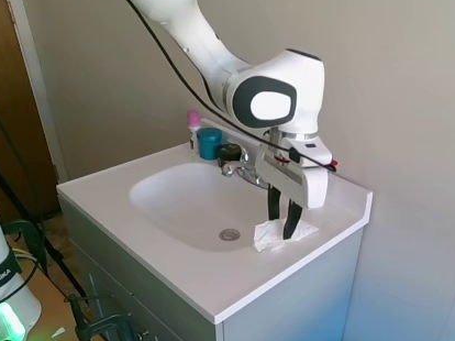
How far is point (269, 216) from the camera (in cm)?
90.9
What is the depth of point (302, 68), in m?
0.71
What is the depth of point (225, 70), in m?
0.74
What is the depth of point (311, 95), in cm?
73.1
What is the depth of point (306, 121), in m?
0.76
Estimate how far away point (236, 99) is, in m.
0.69
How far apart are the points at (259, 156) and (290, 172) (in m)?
0.11
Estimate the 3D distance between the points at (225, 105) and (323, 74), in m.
0.17
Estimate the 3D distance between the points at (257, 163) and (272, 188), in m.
0.07
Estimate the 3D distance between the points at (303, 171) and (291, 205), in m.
0.10
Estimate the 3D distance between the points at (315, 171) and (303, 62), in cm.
17.9
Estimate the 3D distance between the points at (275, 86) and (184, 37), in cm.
17.1
